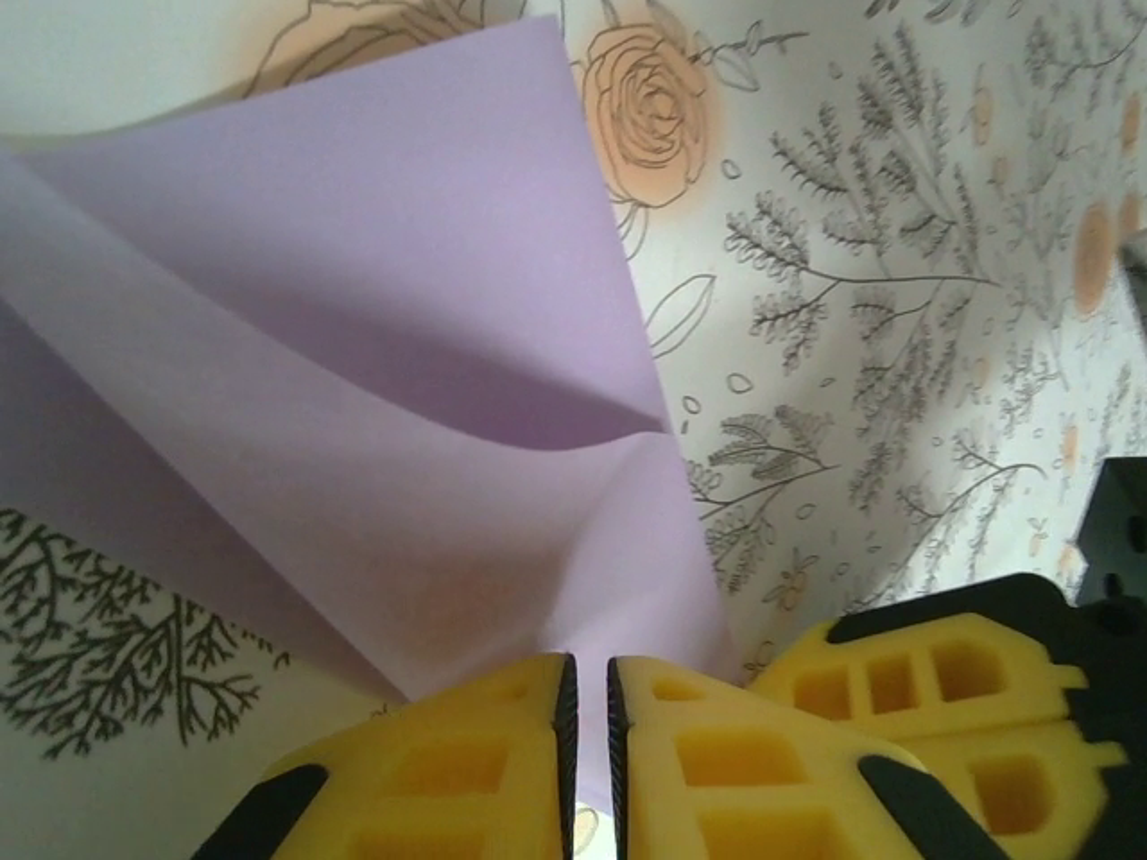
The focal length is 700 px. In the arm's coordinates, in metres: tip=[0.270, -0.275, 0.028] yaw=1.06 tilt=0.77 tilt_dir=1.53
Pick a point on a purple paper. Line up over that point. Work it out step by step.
Purple paper: pixel (336, 303)
Where the gripper would land: (529, 651)
Error right in the picture ≈ -0.026 m
Error up in the picture ≈ 0.051 m
Picture right, in the arm's axes = (cos(yaw), sin(yaw)) = (cos(1.06), sin(1.06)) = (0.489, 0.872)
Picture up, in the arm's axes = (-sin(yaw), cos(yaw)) = (-0.872, 0.489)
Move = error right · picture right + error up · picture up = -0.026 · (0.489, 0.872) + 0.051 · (-0.872, 0.489) = (-0.057, 0.002) m
New position = tip + move = (0.270, -0.275) + (-0.057, 0.002) = (0.213, -0.273) m
Distance to move = √((-0.057)² + 0.002²) = 0.057 m
Lined up already (within 0.02 m)? 0.057 ≥ 0.02, so no
